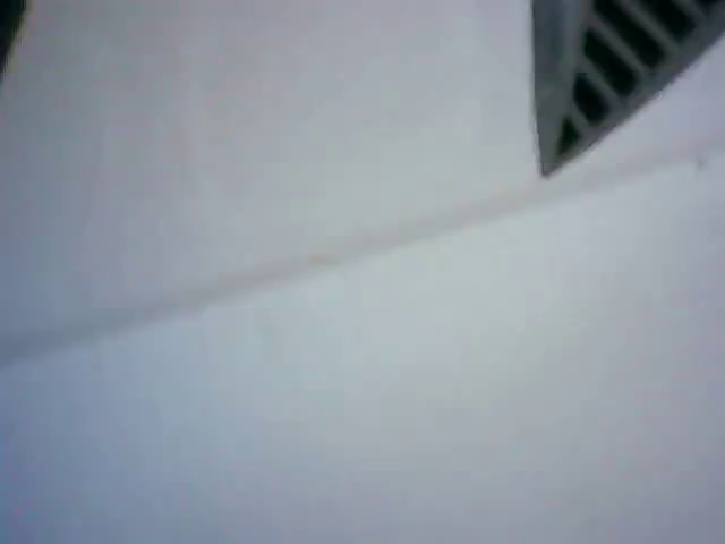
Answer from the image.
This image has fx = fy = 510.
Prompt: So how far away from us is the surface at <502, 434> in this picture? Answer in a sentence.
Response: The depth at the surface at <502, 434> is 21.6 centimeters.

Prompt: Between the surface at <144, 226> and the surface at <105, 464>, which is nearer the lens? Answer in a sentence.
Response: Measured from the camera, the closer of the surface at <105, 464> and the surface at <144, 226> is the surface at <144, 226>.

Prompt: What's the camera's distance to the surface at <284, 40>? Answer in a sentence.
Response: The camera sees the surface at <284, 40> at a depth of 15.5 centimeters.

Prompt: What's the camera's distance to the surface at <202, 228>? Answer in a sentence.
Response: The depth at the surface at <202, 228> is 16.8 centimeters.

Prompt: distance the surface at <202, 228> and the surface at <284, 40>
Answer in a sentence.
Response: The estimated distance from the surface at <284, 40> to the surface at <202, 228> is 6.4 centimeters.

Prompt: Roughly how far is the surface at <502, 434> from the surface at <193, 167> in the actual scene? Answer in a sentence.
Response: The vector from the surface at <502, 434> to the surface at <193, 167> has a length of 16.1 centimeters.

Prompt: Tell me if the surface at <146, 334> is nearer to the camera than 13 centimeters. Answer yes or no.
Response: No.

